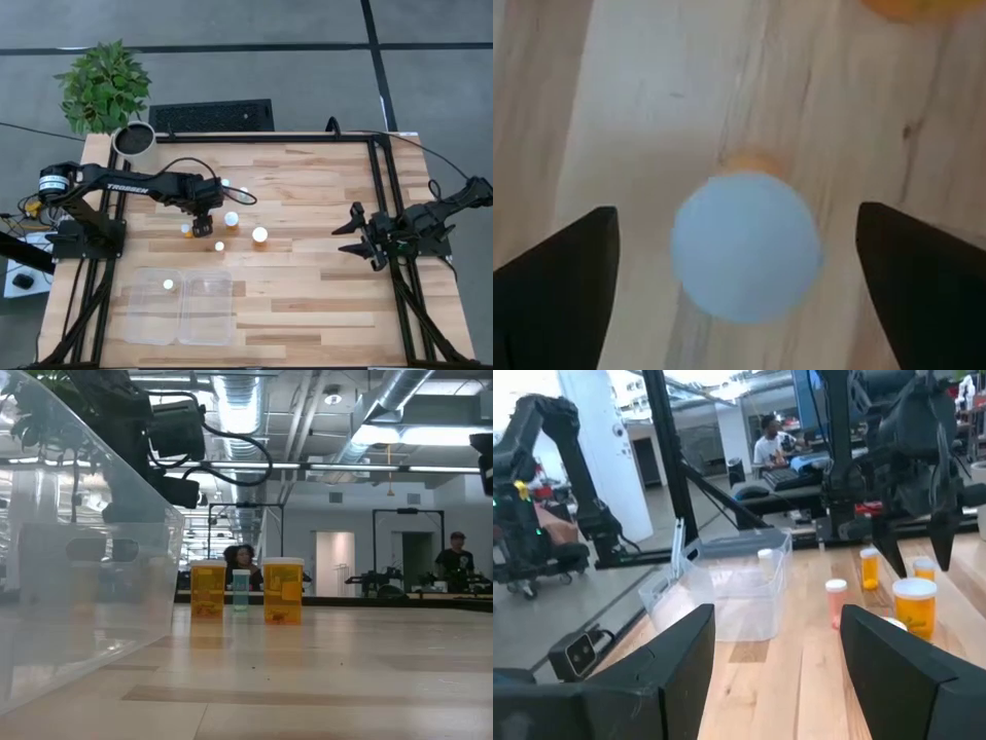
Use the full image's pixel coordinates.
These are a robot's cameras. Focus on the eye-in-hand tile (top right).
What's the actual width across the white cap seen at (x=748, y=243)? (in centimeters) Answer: My estimate is 2.7 centimeters.
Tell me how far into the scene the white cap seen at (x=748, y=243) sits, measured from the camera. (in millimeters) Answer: Roughly 92 millimeters from the viewpoint.
